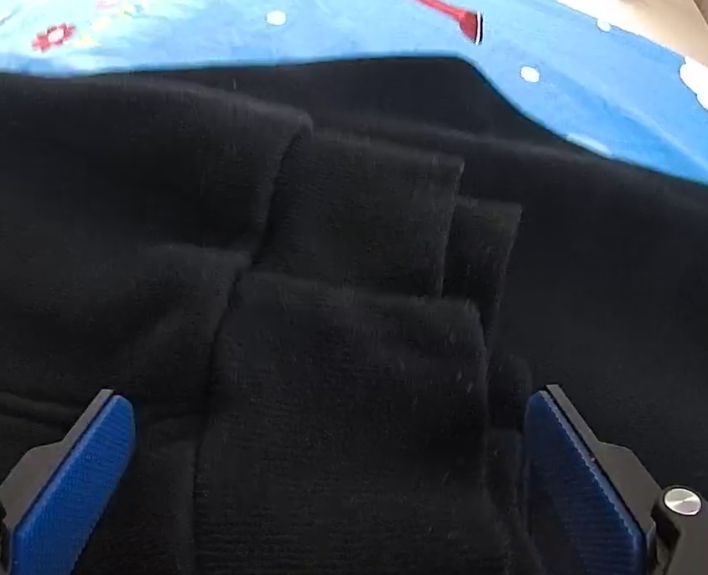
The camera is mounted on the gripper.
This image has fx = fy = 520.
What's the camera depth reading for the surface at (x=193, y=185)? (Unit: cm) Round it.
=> 16 centimeters
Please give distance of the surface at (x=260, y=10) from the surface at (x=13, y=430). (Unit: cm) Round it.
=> 29 centimeters
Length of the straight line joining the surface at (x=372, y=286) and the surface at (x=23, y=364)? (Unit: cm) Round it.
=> 11 centimeters
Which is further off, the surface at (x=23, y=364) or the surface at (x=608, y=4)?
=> The surface at (x=608, y=4)
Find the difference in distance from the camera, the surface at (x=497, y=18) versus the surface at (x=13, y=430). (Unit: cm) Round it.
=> 20 centimeters
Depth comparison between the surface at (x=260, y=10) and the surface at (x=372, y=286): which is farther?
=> The surface at (x=260, y=10)
